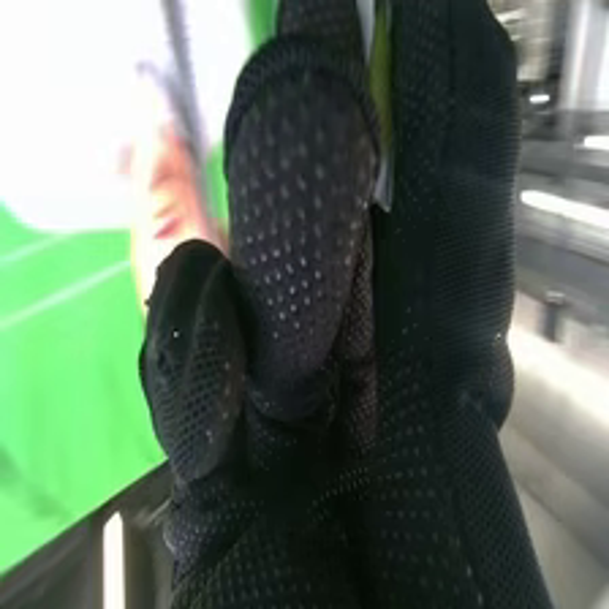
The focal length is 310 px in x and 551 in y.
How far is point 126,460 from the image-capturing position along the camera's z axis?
108.5cm

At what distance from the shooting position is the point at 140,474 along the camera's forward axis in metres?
1.110

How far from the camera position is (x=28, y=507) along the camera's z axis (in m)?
0.993

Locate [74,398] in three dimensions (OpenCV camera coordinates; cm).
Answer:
(-75.5, 17.6, 98.6)

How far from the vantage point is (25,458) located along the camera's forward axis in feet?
3.168

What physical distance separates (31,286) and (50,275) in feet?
0.161

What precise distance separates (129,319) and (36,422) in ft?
1.055

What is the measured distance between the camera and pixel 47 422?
969 millimetres

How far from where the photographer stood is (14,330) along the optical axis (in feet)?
2.916

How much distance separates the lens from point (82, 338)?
37.95 inches

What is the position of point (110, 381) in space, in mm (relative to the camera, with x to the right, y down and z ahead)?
(-663, 151, 1023)

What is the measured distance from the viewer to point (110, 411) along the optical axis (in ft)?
3.404

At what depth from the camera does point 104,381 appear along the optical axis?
3.331 ft

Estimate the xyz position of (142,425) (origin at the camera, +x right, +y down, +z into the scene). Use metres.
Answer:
(-0.589, 0.248, 1.090)
